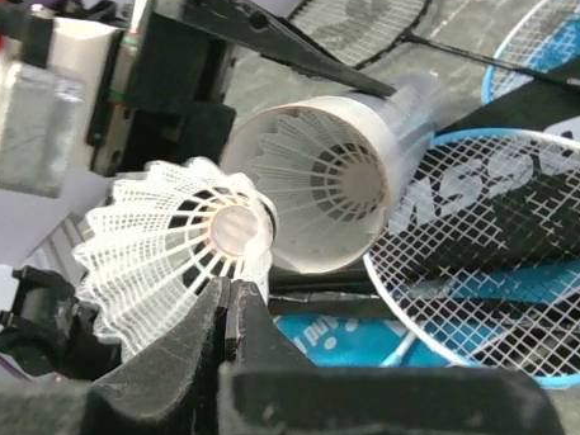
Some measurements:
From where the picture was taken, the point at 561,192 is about 426 mm away.
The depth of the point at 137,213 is 162 mm.
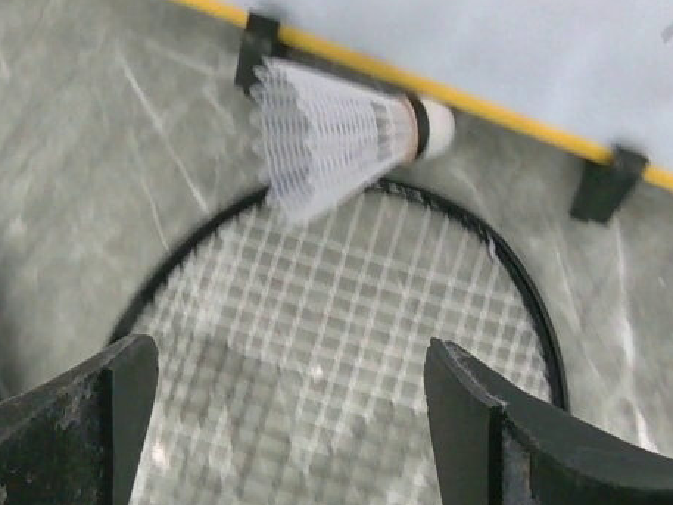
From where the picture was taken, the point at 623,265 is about 273 mm away.
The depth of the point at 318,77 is 234 mm.
